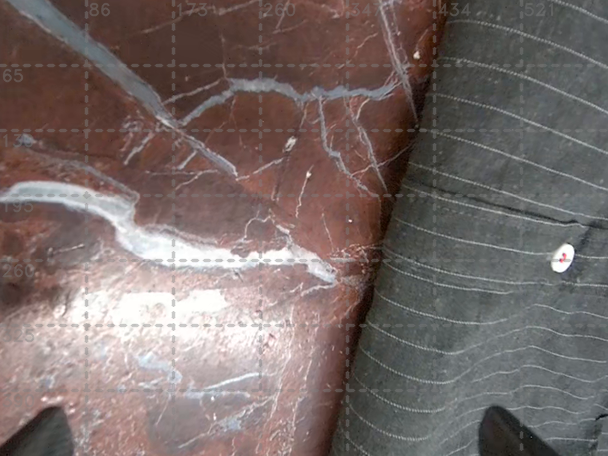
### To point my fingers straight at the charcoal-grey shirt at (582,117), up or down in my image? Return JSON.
{"result": "up"}

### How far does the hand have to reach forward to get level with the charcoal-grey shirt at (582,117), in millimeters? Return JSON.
{"result_mm": 80}

